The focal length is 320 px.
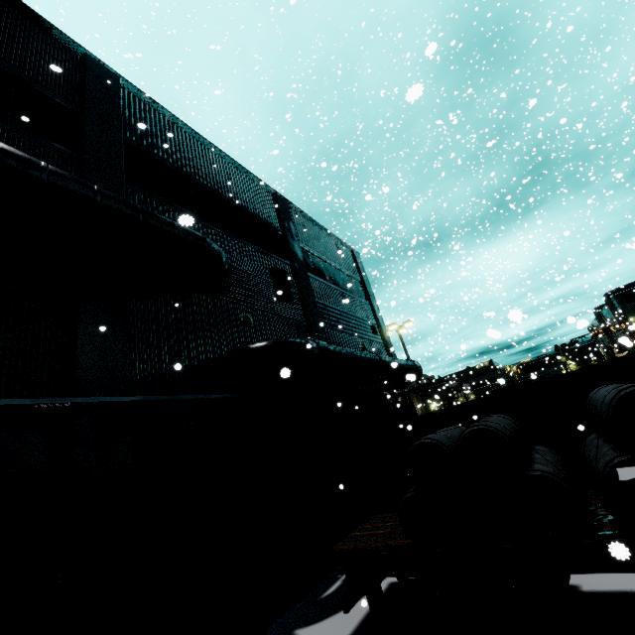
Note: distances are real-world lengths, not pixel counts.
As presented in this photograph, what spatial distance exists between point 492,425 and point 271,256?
33.3 ft

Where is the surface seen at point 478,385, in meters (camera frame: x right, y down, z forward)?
(34.85, 14.69, 68.62)

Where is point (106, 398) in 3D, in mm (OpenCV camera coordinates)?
(-3764, 1444, 5668)

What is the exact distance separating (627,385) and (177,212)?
10.7 metres

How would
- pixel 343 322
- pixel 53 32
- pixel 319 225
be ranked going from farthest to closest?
pixel 319 225
pixel 343 322
pixel 53 32

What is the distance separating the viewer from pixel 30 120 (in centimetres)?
715

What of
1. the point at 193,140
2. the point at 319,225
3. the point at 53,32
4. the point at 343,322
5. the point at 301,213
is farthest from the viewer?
the point at 319,225

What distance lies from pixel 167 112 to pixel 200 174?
7.30 ft

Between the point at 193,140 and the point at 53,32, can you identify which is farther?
the point at 193,140

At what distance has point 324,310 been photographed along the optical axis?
14875 millimetres

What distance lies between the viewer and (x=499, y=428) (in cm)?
494

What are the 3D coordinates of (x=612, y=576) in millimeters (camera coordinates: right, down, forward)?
(5371, 4721, 5777)

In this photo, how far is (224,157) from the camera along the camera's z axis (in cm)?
1308

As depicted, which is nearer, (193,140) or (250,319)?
(250,319)

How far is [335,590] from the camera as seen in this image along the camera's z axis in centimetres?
765

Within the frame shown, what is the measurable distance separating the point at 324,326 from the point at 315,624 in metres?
9.67

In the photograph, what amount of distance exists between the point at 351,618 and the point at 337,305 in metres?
12.0

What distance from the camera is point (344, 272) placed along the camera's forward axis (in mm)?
19359

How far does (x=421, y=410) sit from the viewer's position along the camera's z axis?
38.2 meters

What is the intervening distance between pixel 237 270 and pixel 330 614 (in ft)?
30.6

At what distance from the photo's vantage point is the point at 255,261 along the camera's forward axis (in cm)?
1188

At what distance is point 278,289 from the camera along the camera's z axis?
12.0 m

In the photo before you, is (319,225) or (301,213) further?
(319,225)
